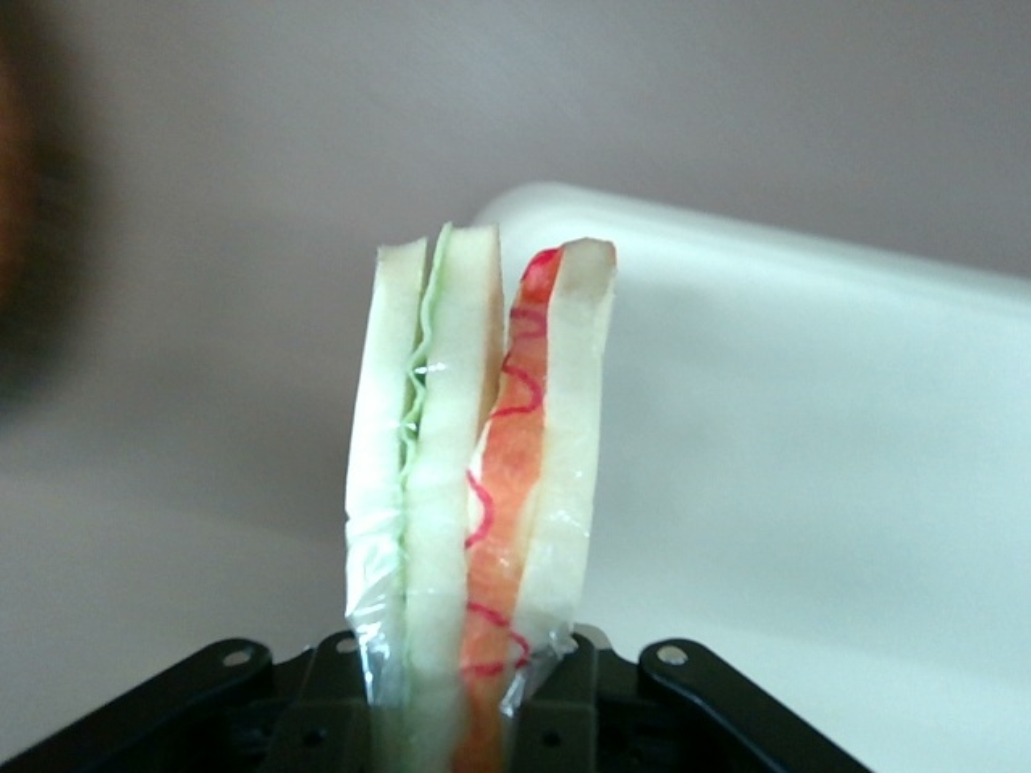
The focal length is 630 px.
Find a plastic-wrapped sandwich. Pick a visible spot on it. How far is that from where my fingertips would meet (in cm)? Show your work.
Where the fingertips would meet: pixel (473, 595), depth ≈ 16.3 cm
Plastic-wrapped sandwich: pixel (471, 474), depth ≈ 11.3 cm
Ahead = object depth − fingertip depth = 11.3 − 16.3 = -5.0 cm
Right of the fingertips ≈ 0.3 cm
Down from the fingertips ≈ -3.8 cm
Total distance = √(ahead² + right² + down²) = √((-5.0)² + 0.3² + (-3.8)²) = 6.3 cm
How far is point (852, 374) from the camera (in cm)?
24.5
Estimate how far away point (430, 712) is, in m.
0.104
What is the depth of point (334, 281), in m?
0.253
